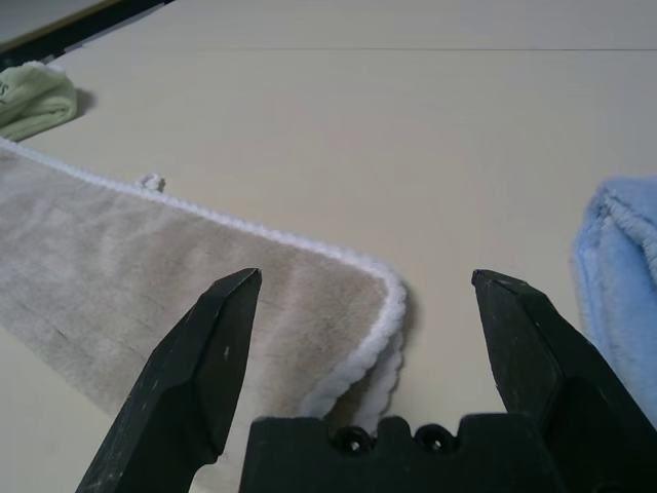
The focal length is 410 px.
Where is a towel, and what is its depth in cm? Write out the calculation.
Location: (37, 92)
Edge pixels: (38, 62), (38, 131)
Size in pixels = 131 - 62 = 69 px
Real size ≈ 7.8 cm
Distance from the camera = focal length * real size / size in pixels = 410 * 7.8 / 69 = 46.3 cm
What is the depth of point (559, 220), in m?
0.212
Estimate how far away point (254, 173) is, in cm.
30.8
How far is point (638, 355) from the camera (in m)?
0.127
